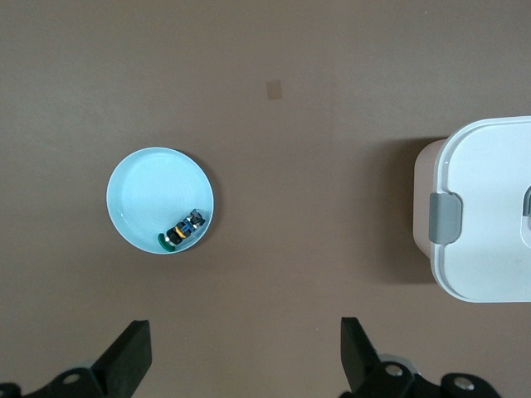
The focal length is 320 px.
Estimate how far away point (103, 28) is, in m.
0.517
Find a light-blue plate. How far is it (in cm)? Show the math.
Location: (158, 184)
Edges: (107, 201), (213, 201)
Size in pixels = 213 − 107 = 106 px
Physical size ≈ 18.7 cm
Depth = focal length × physical size / size in pixels = 320 × 18.7 / 106 = 56.5 cm
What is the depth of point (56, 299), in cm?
60.0
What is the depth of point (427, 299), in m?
0.576
